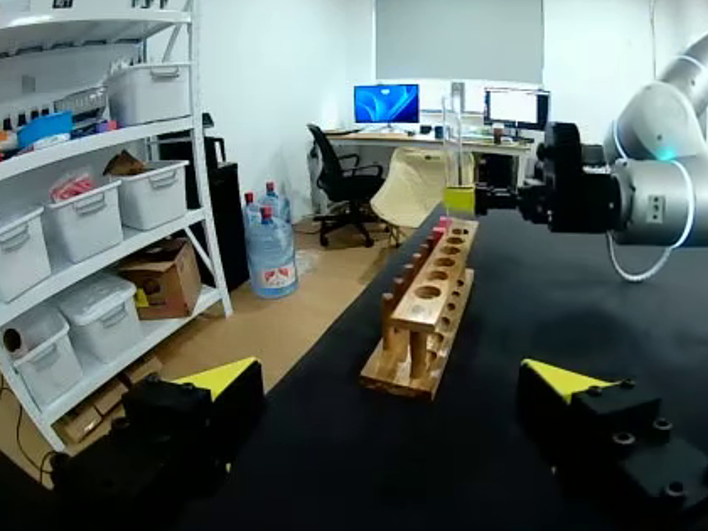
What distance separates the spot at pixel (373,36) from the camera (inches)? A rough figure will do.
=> 106 in
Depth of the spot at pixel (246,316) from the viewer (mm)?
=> 1731 mm
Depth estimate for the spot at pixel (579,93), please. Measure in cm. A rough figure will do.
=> 215 cm
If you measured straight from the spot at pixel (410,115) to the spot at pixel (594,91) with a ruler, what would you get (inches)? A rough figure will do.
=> 61 in
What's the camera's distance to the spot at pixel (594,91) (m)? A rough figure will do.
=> 2.08 m
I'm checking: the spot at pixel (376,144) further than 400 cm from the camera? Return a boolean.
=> false
